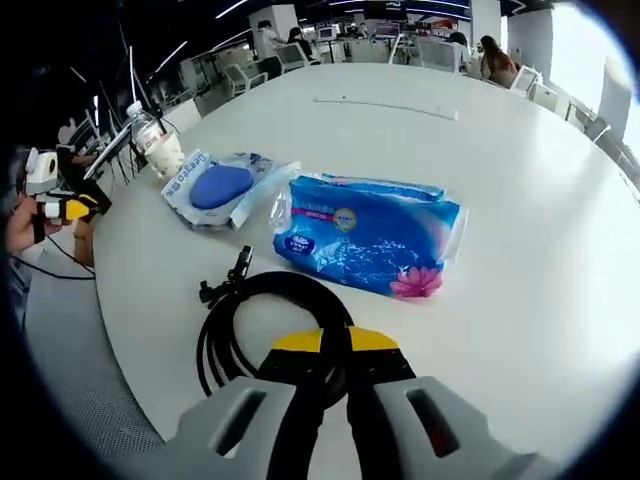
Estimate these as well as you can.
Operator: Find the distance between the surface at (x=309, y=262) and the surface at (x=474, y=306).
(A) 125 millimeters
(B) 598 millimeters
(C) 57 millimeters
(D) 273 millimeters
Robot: (A) 125 millimeters
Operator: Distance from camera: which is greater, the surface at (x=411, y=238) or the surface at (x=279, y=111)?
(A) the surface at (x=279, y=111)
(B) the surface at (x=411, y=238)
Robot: (A) the surface at (x=279, y=111)
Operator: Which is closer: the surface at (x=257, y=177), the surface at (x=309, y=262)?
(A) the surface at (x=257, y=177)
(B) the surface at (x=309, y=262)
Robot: (B) the surface at (x=309, y=262)
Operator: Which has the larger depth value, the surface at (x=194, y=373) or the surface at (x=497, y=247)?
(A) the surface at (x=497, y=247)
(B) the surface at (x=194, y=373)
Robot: (A) the surface at (x=497, y=247)
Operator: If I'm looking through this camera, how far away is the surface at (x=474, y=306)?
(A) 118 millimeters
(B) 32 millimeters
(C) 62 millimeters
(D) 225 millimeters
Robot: (A) 118 millimeters
